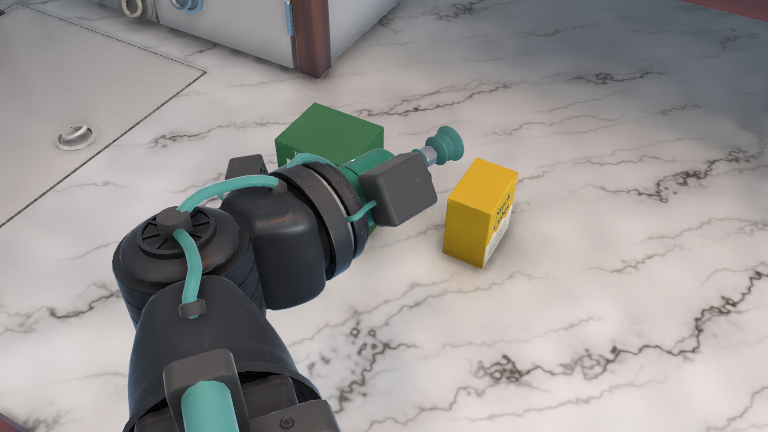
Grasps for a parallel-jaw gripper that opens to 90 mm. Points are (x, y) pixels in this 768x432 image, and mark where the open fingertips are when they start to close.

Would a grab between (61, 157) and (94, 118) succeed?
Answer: Yes

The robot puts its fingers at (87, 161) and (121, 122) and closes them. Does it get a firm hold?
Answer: No

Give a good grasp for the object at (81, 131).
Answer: [[59, 151], [87, 122]]

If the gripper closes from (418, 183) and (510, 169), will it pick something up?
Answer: No

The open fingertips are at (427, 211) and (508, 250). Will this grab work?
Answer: Yes

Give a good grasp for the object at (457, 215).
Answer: [[434, 194], [527, 228]]

